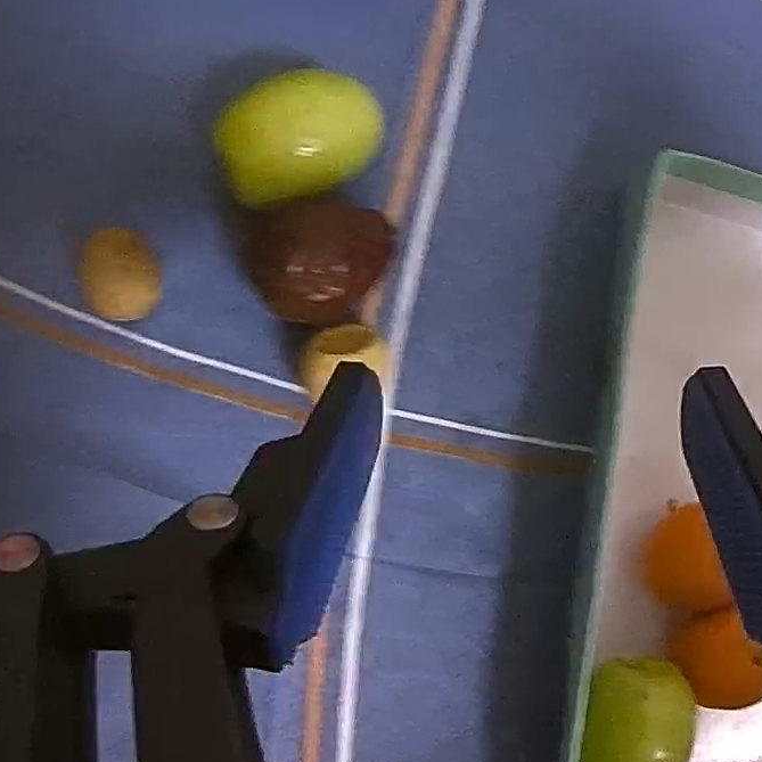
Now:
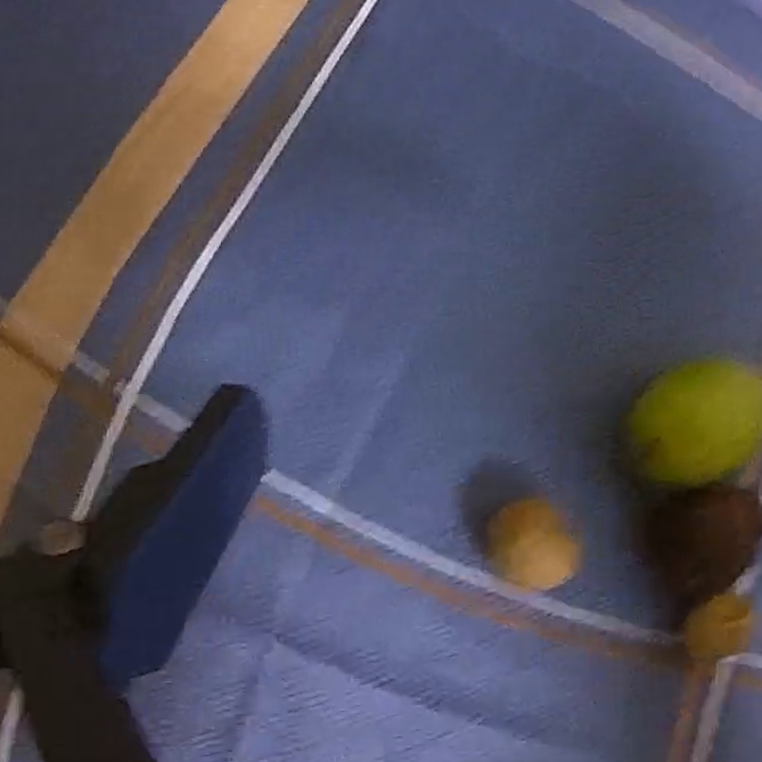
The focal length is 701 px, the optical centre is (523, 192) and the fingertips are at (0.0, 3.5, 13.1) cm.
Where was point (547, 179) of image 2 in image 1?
out of view
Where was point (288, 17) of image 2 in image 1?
out of view
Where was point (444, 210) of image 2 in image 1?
out of view
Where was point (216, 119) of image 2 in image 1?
out of view
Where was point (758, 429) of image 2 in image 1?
[376, 143]
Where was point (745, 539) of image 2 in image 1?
[365, 261]
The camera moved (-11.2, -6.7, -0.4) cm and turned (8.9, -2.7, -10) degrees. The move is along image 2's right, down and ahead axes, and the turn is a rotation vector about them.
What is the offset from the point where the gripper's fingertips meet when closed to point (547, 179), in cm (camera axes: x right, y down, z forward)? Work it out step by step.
Same point in image 1: out of view, so can't triangulate
Depth ≈ 24.3 cm
Right of the camera = (x - centre x) · depth / focal length = (547 - 523) · 24.3 / 701 = 0.8 cm
Down from the camera = (y - centre y) · depth / focal length = (179 - 192) · 24.3 / 701 = -0.5 cm
From the fingertips = (right, down, depth) - fingertips = (0.8, -0.5, 24.3) - (0.0, 3.5, 13.1) = (0.8, -4.0, 11.2) cm
If I closed now, would that point be between the fingertips? no
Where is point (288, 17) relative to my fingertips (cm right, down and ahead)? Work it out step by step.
Same point in image 1: out of view, so can't triangulate
Depth ≈ 23.4 cm
Right of the camera ≈ -8.4 cm
Down from the camera ≈ -6.2 cm
From the fingertips = (right, down, depth) - fingertips = (-8.4, -6.2, 23.4) - (0.0, 3.5, 13.1) = (-8.4, -9.7, 10.3) cm
If I closed now, would that point be between the fingertips? no
